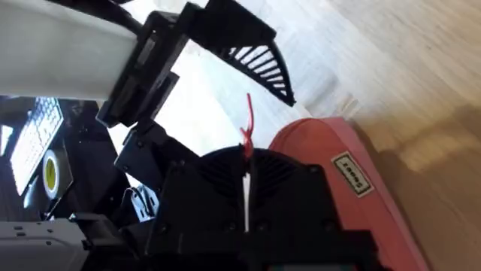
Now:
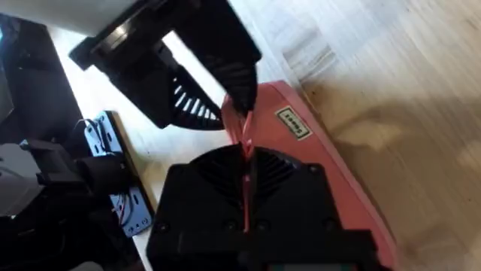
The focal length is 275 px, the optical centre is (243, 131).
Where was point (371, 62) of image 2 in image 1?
[399, 105]
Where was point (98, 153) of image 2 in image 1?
[143, 217]
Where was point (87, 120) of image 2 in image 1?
[132, 188]
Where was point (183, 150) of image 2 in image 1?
hidden
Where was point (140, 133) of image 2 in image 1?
hidden
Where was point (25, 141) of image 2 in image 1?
[72, 215]
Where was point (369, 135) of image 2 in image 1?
[412, 183]
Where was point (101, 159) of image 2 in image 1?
[144, 225]
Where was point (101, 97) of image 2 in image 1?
hidden
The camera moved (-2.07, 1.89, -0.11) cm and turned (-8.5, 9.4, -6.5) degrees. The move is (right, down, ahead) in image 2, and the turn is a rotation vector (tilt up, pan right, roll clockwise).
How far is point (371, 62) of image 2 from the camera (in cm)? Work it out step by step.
Match in image 1: (399, 105)
Lens distortion: small
Corrected for the turn = (399, 105) rotated by (8.5, -9.4, 6.5) degrees = (350, 81)
Parallax in x = 350 - 371 = -21 px
Pixels from centre = 350 - 243 = 107 px
Depth = (focal length * move right - pixels from centre * move ahead) / parallax = (275 * (-2.07) - 107 * (-0.11)) / (-21) = (-569.25 - (-11.77)) / (-21) = -557.48 / (-21) = 26.5 cm
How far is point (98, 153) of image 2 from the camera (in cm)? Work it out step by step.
Match in image 1: (143, 217)
Lens distortion: small
Corrected for the turn = (143, 217) rotated by (8.5, -9.4, 6.5) degrees = (85, 164)
Parallax in x = 85 - 98 = -13 px
Pixels from centre = 85 - 243 = -158 px
Depth = (focal length * move right - pixels from centre * move ahead) / parallax = (275 * (-2.07) - (-158) * (-0.11)) / (-13) = (-569.25 - 17.38) / (-13) = -586.63 / (-13) = 45.1 cm
